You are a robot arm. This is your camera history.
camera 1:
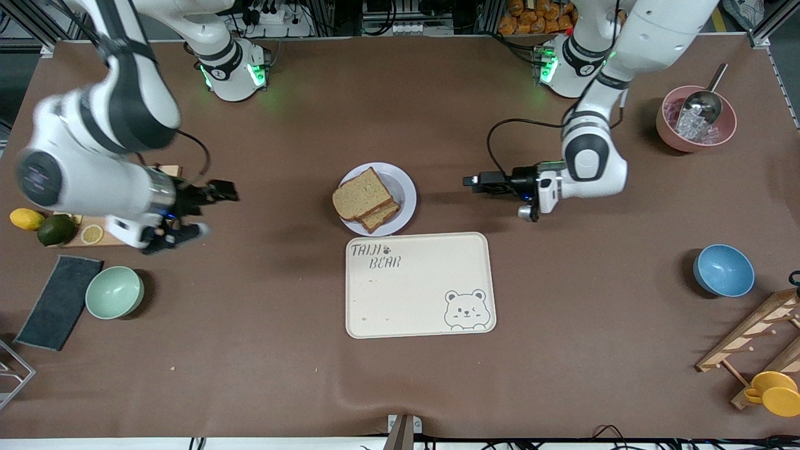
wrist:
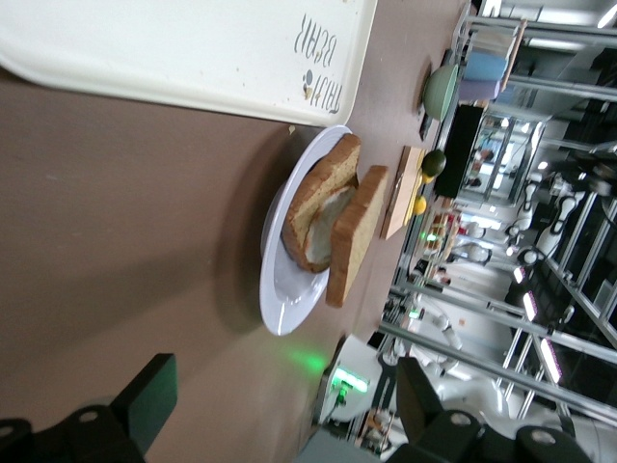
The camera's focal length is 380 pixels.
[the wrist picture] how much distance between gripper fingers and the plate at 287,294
22.3 cm from the fingertips.
